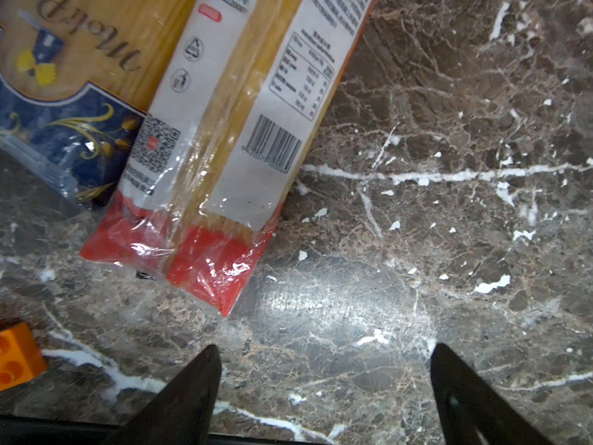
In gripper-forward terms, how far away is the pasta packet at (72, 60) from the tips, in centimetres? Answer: 7.2
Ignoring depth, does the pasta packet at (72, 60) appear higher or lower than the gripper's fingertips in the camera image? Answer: higher
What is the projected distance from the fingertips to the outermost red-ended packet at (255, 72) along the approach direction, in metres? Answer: 0.074
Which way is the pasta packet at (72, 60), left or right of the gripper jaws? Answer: left
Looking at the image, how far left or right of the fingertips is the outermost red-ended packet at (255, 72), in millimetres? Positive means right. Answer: -33
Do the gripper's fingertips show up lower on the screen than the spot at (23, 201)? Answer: yes
